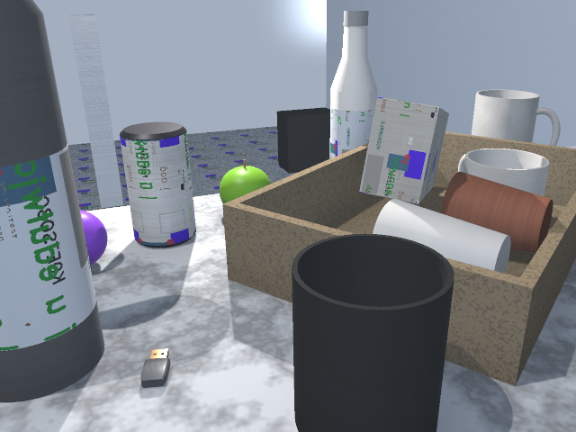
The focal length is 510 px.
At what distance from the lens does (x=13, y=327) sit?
32.1 centimetres

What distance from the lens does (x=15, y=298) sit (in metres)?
0.32

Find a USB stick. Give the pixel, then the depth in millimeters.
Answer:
(156, 369), 355 millimeters

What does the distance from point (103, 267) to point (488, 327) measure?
0.36m

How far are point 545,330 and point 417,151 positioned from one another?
18.7 cm

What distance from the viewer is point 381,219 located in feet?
1.49

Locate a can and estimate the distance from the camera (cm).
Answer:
(158, 183), 52.0 cm

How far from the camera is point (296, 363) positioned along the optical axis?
0.955 feet

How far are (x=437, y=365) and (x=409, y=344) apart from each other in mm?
34

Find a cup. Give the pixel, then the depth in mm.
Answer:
(499,210), 477 mm

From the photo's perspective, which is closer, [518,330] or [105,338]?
[518,330]

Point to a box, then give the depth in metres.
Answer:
(403, 149), 0.475 metres

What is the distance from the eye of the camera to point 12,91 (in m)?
0.28

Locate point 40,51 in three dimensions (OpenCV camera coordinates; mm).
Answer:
(-140, -93, 298)

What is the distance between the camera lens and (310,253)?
1.005 ft

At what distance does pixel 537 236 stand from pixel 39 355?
41.4 cm

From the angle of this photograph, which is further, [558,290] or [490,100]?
[490,100]

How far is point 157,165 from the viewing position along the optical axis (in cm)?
51.3

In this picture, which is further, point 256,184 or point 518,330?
point 256,184

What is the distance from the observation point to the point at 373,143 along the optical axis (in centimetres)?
48.4

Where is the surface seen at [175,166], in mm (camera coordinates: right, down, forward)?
(-113, -49, 523)
